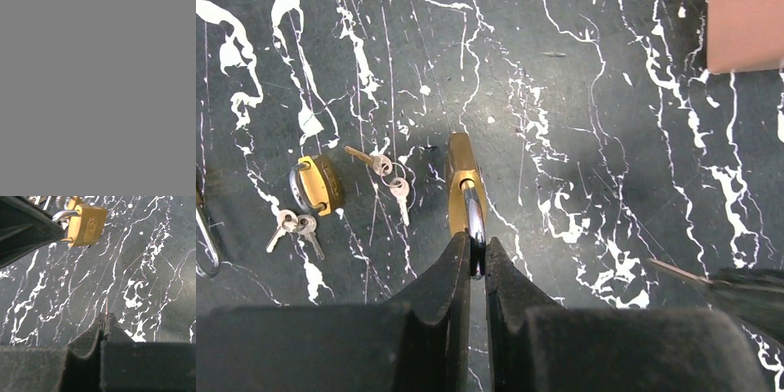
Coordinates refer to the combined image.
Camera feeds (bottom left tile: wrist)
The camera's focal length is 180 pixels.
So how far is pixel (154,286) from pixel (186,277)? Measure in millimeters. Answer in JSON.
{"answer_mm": 44}
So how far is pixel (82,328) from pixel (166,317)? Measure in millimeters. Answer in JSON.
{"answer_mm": 140}
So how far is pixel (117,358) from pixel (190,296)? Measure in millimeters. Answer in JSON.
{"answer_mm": 216}
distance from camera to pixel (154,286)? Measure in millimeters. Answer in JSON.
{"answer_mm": 241}
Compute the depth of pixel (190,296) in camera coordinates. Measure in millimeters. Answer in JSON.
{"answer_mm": 215}
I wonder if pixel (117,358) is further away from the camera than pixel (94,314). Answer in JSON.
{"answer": false}
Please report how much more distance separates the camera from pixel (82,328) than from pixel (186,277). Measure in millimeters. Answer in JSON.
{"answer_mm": 81}
